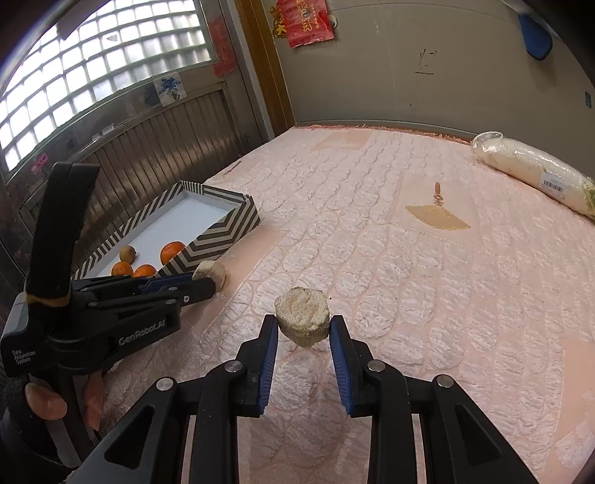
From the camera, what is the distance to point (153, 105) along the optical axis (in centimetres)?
35.9

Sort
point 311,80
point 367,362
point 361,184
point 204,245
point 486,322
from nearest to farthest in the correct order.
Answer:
point 367,362
point 486,322
point 204,245
point 361,184
point 311,80

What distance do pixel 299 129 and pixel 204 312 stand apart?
1.856 feet

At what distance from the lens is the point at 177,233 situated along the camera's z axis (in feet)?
0.972

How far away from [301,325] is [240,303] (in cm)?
9.0

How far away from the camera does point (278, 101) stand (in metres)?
0.631

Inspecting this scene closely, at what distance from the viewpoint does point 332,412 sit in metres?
0.115

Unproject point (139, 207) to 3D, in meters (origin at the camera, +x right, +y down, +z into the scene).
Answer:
(-0.378, -0.135, 0.435)

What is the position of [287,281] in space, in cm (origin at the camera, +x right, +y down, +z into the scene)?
(-1.0, 1.4, 19.3)

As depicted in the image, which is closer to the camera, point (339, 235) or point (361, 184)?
point (339, 235)

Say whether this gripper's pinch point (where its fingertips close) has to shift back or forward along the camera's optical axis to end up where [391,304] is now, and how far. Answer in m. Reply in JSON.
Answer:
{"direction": "forward", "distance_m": 0.028}

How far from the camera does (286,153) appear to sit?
42.9 cm

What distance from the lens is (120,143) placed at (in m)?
0.338

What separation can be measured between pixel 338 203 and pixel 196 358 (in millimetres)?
219

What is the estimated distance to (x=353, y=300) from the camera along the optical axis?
16.7 cm

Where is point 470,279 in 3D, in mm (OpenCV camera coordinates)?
(143, 12, 151)

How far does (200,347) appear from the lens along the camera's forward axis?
0.535 feet

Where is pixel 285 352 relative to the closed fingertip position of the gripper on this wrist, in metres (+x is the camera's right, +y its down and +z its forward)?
(-0.010, 0.023, 0.020)

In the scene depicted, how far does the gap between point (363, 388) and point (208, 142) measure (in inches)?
26.14

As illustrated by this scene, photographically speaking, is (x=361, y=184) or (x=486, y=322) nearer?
(x=486, y=322)

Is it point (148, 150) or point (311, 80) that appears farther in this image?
point (311, 80)

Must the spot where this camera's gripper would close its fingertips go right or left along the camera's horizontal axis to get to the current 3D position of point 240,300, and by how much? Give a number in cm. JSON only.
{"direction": "left", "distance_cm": 5.1}

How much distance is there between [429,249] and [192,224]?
29.8cm

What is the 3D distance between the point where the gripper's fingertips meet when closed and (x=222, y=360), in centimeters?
7.0

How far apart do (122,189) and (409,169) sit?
57.2 centimetres

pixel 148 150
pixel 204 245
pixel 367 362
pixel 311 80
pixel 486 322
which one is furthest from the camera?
pixel 311 80

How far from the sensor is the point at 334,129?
0.497 m
